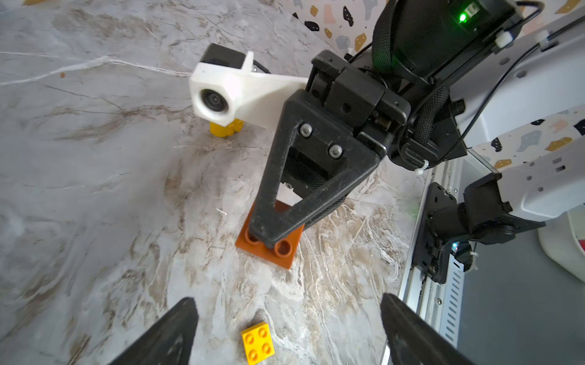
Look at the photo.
How far ahead along the tool axis is the small yellow brick at (259, 346) from the TCP? 0.074 metres or so.
What is the vertical displacement of the small yellow brick at (259, 346) from the gripper axis in the tool frame? Nudge it 0.173 metres down.
Compared with the jaws, is the small yellow brick at (259, 346) on the left or the right? I'm going with left.
